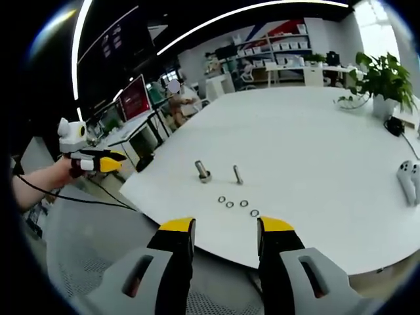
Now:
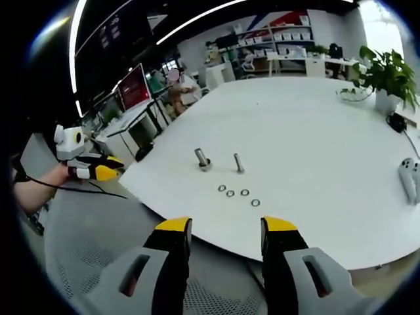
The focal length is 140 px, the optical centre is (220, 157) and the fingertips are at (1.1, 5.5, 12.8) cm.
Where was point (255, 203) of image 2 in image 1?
[254, 213]
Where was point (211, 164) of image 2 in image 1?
[211, 176]
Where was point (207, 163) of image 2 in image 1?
[206, 175]
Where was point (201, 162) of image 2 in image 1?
[201, 174]
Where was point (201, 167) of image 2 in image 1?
[201, 178]
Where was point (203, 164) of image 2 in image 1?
[203, 176]
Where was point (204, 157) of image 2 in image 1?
[204, 170]
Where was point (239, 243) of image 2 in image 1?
[239, 252]
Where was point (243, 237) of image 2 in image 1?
[243, 246]
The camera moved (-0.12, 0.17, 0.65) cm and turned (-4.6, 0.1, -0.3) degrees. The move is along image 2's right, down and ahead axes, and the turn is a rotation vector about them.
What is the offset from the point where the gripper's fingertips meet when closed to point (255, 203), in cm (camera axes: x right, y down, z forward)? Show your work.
In image 1: (254, 213)
Lens distortion: small
Without the rotation = (254, 213) rotated by (4.6, -0.1, 0.3) degrees = (253, 200)
Parallax in y = 200 - 203 = -3 px, too small to triangulate
Depth: about 27.2 cm
Right of the camera: about 7.3 cm
Down from the camera: about 9.5 cm
From the fingertips = (right, down, depth) - fingertips = (7.3, 9.5, 27.2) - (1.1, 5.5, 12.8) = (6.2, 4.0, 14.4) cm
If I closed now, would that point be between the fingertips? no
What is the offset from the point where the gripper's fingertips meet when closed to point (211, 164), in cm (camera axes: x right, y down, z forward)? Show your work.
In image 1: (211, 176)
Lens distortion: small
Without the rotation = (211, 176) rotated by (4.6, -0.1, 0.3) degrees = (211, 165)
Parallax in y = 165 - 164 = 1 px, too small to triangulate
Depth: about 39.1 cm
Right of the camera = (x - centre x) * depth / focal length = (211 - 220) * 39.1 / 140 = -2.5 cm
Down from the camera = (y - centre y) * depth / focal length = (164 - 157) * 39.1 / 140 = 2.0 cm
From the fingertips = (right, down, depth) - fingertips = (-2.5, 2.0, 39.1) - (1.1, 5.5, 12.8) = (-3.6, -3.5, 26.3) cm
If I closed now, would that point be between the fingertips? no
